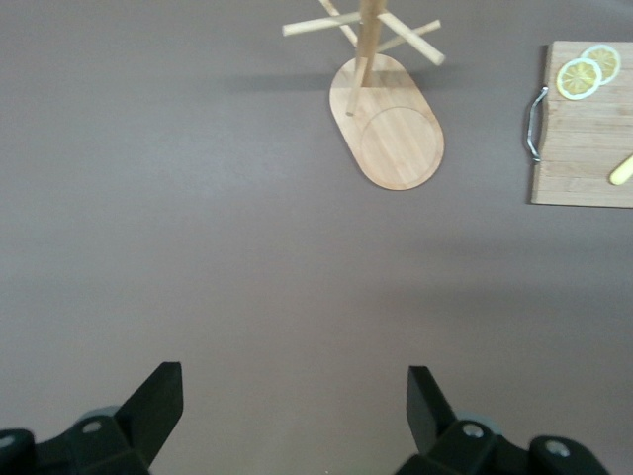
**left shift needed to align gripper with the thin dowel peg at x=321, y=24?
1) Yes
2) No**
2) No

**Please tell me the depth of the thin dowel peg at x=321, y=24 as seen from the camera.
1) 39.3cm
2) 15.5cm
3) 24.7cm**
1) 39.3cm

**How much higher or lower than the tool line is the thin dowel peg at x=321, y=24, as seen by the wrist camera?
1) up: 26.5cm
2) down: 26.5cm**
1) up: 26.5cm

